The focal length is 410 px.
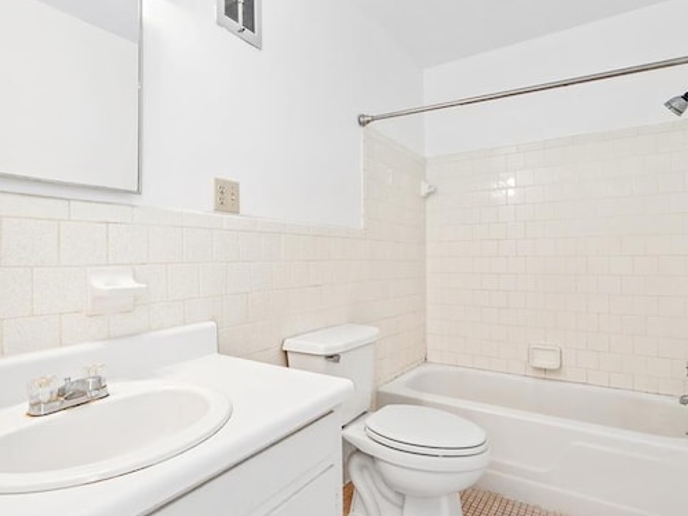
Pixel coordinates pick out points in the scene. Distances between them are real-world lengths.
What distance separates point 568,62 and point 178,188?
2.36 meters

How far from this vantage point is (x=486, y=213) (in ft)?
8.70

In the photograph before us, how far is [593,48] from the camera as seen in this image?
2.37 metres

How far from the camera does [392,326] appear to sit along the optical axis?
2.41 meters

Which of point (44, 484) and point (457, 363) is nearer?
point (44, 484)

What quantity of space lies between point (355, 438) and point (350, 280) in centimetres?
73

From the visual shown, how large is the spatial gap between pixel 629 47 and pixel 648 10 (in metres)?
0.19

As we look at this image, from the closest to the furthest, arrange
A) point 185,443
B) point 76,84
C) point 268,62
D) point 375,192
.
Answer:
point 185,443, point 76,84, point 268,62, point 375,192

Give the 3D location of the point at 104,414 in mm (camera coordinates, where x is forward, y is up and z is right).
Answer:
(871, -331, -508)

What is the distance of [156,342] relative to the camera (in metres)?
1.13

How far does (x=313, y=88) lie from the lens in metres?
1.85

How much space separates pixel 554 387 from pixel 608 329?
1.42 feet

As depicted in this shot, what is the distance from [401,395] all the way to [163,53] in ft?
5.94

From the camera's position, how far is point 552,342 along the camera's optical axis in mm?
2435

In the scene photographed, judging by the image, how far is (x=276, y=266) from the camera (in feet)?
5.25

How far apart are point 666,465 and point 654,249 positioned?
1098 mm

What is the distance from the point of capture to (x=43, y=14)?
95cm

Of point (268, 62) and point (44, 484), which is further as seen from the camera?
point (268, 62)

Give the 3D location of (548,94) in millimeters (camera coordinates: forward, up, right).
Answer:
(2473, 972, 1211)

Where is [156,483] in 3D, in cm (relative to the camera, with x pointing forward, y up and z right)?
(57, -31, -26)

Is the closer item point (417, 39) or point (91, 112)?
point (91, 112)

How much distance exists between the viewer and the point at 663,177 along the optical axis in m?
2.17

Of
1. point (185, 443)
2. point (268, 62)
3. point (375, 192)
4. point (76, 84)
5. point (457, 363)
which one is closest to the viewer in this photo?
point (185, 443)
